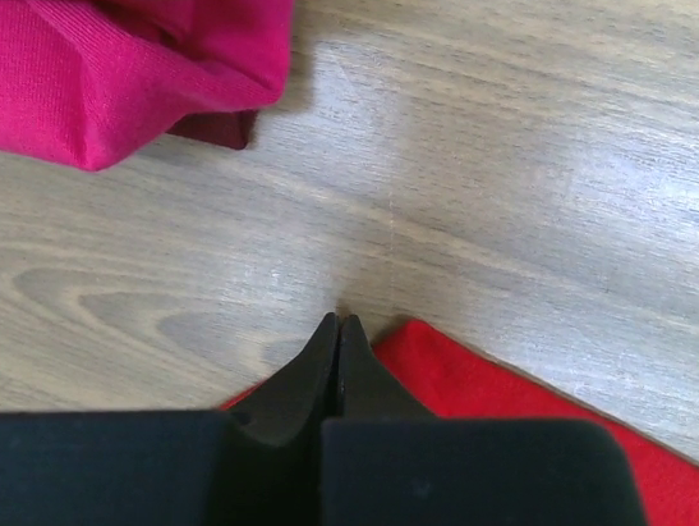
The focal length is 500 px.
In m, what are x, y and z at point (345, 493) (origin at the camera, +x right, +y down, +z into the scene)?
(0.000, 0.014, 0.030)

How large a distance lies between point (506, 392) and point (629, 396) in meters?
0.036

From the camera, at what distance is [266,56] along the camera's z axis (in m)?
0.117

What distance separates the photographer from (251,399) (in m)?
0.086

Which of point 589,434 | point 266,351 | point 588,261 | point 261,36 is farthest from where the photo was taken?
point 266,351

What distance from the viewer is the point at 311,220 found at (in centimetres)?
14.5

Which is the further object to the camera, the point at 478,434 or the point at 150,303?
the point at 150,303

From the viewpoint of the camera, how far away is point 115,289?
0.162m

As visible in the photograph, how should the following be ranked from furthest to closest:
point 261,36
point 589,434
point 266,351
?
point 266,351, point 261,36, point 589,434

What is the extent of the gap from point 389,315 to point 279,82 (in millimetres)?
72

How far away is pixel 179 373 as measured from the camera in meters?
0.167

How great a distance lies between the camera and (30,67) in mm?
105

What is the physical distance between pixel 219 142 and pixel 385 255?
55mm

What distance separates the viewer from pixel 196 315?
0.160 meters

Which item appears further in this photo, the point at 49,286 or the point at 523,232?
the point at 49,286

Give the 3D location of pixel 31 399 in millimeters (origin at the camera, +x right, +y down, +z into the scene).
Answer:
(-114, 49, 180)

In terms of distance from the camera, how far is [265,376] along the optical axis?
0.532 ft

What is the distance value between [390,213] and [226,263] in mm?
52

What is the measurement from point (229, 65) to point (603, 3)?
0.091 meters

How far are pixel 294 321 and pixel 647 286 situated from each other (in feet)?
0.335

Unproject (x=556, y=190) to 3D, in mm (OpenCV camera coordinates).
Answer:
(56, -20, 133)

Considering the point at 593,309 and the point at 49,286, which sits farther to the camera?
the point at 49,286

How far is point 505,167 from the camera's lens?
5.24 inches
